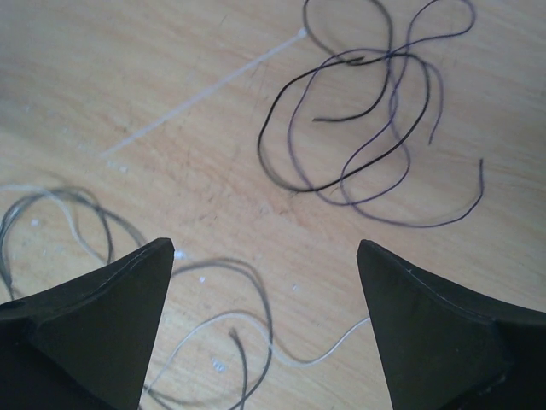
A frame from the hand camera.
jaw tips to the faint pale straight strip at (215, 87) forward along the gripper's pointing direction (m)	0.236
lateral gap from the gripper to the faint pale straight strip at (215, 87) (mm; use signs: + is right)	-57
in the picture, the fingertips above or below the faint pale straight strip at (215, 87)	below
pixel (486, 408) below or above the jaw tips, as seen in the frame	below
